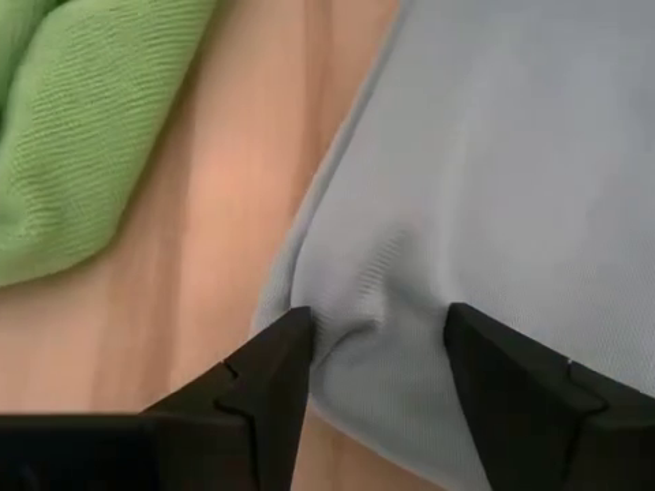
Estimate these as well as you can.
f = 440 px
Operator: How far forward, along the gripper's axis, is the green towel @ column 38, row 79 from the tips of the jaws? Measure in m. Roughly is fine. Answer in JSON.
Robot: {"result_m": 0.03}
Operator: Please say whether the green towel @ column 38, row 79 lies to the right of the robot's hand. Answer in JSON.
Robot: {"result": false}
